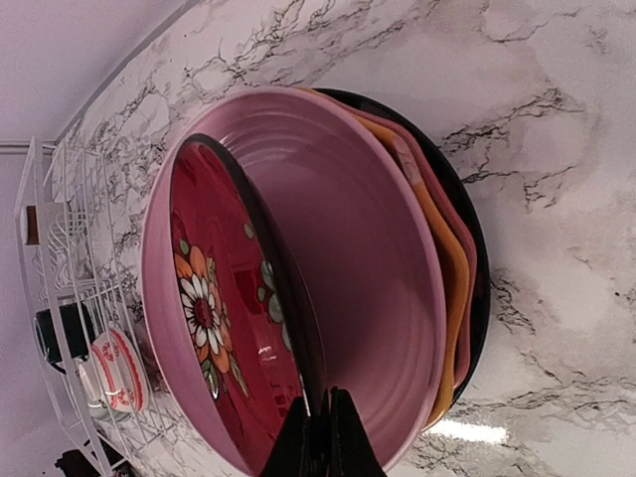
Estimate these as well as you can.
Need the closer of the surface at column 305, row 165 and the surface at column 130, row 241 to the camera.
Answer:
the surface at column 305, row 165
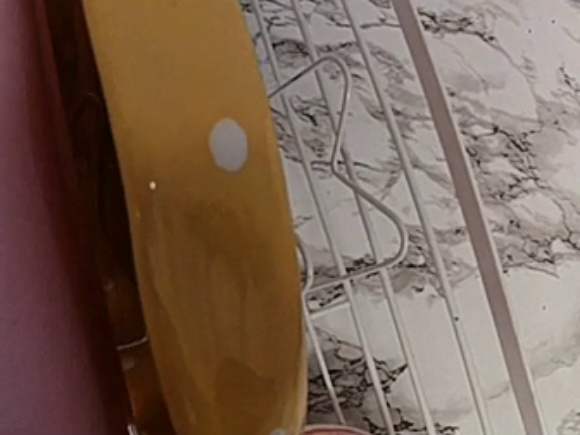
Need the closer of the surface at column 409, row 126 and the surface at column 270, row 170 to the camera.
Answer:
the surface at column 270, row 170
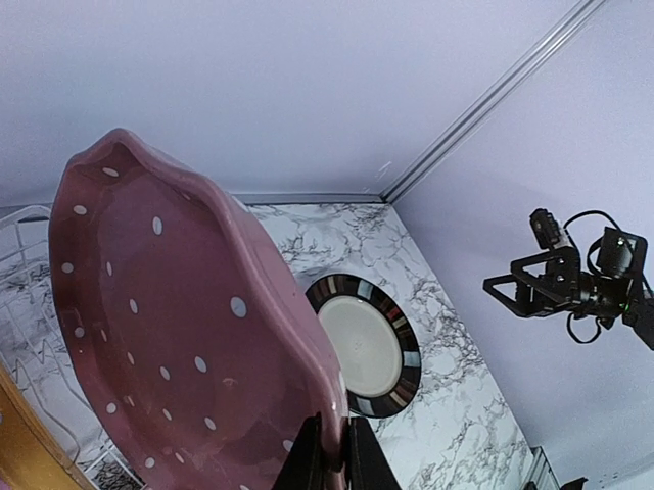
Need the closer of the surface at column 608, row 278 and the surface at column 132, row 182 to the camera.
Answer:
the surface at column 132, row 182
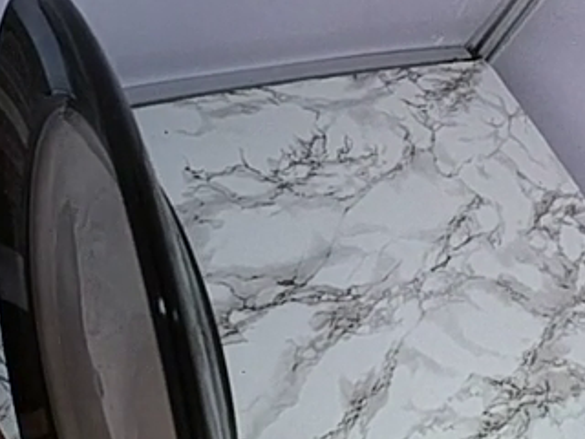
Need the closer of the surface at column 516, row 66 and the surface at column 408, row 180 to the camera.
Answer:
the surface at column 408, row 180
